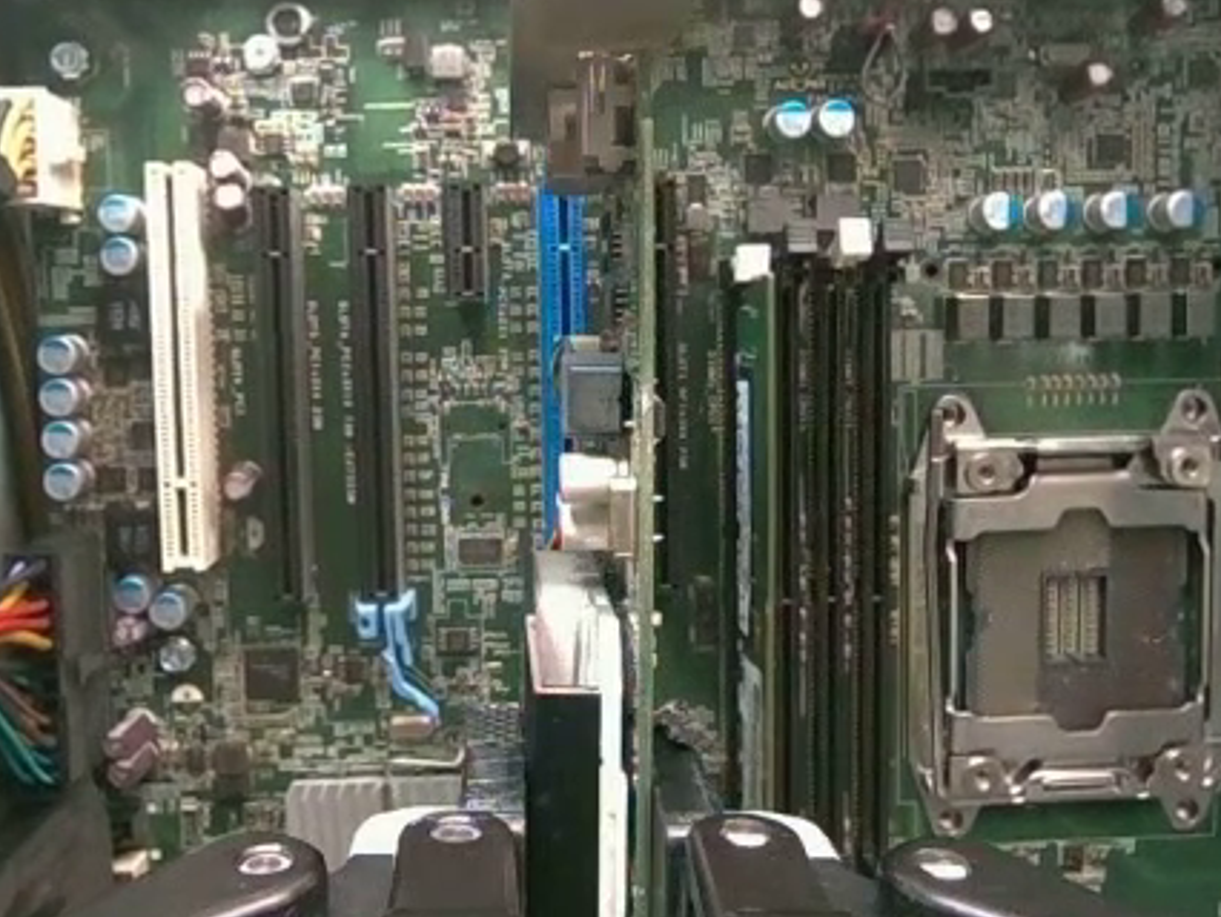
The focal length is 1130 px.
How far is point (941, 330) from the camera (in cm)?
25.2
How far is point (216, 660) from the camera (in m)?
0.25
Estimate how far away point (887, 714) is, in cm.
25.4
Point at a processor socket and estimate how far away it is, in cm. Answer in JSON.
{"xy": [1076, 565], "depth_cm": 25.4}
